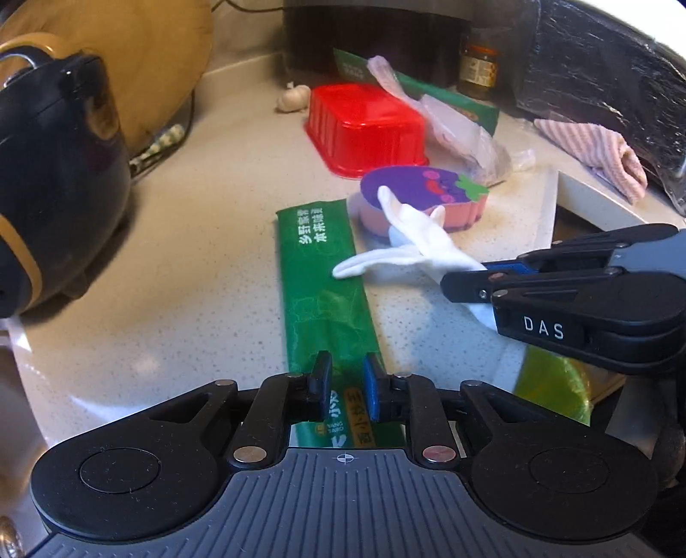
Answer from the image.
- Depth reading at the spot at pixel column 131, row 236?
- 26.2 cm.
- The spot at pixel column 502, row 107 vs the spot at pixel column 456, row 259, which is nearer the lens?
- The spot at pixel column 456, row 259.
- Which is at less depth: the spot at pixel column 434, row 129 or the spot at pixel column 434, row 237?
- The spot at pixel column 434, row 237.
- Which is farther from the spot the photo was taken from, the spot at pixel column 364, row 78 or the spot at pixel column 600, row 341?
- The spot at pixel column 364, row 78.
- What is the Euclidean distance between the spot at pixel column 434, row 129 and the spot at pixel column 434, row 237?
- 16.3 cm.
